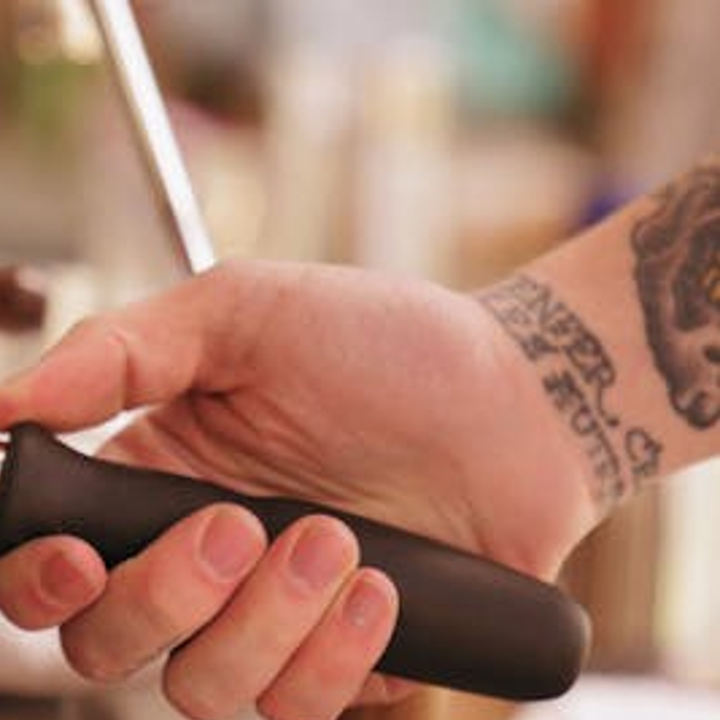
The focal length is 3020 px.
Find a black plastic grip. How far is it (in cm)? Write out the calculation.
Pixel: (430, 575)
Edges: (4, 467), (581, 651)
Apparent size = sqrt((581 - 4)**2 + (651 - 467)**2) = 606 px
Actual size ~ 12.8 cm
Distance = focal length * actual size / apparent size = 3020 * 12.8 / 606 = 63.8 cm
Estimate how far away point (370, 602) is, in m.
0.643
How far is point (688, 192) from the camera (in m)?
0.789
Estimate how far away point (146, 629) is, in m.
0.661
